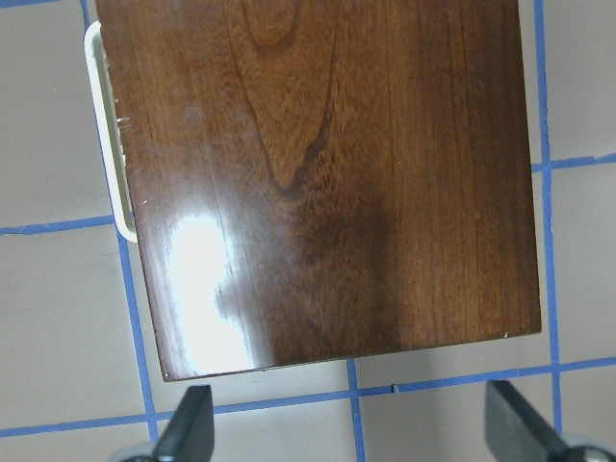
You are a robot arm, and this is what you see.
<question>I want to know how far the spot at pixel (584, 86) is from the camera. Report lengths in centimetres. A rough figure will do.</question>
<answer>Approximately 49 centimetres.</answer>
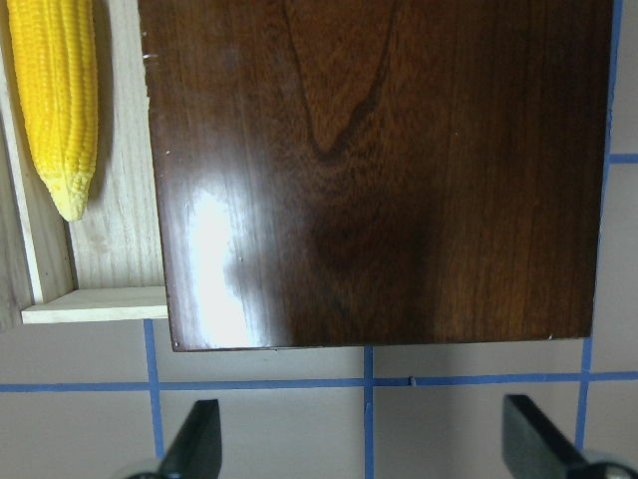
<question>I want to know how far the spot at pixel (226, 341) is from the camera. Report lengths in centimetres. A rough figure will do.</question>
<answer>Approximately 29 centimetres.</answer>
